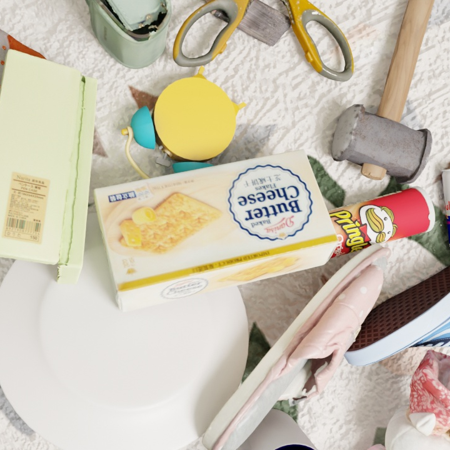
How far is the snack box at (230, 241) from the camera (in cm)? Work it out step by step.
Endpoints: (106, 252), (326, 204)
Real size ≈ 21.2 cm
Size in pixels = √((326 − 106)² + (252 − 204)²) = 225 px
Focal length ≈ 570 px
Distance from the camera = focal length × real size ÷ size in pixels = 570 × 21.2 ÷ 225 = 53.7 cm
